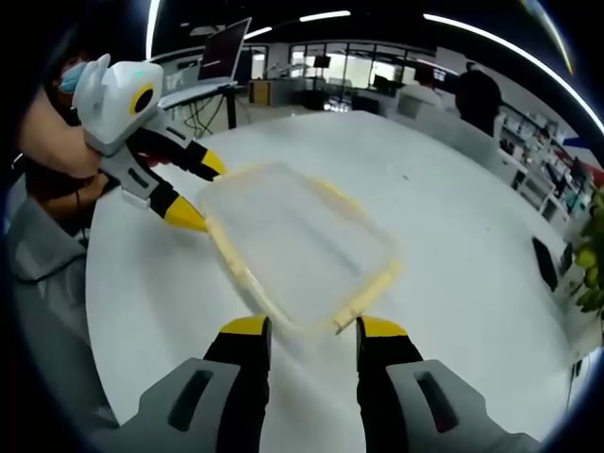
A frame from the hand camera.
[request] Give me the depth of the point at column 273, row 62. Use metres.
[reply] 3.756 metres
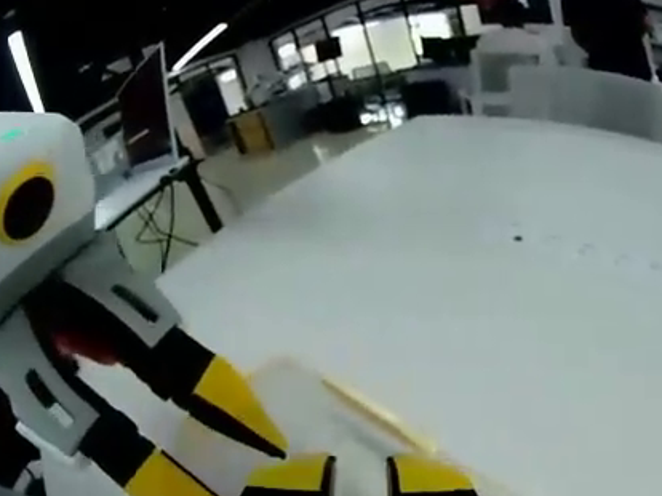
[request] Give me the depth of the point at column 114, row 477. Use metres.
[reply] 0.079 metres
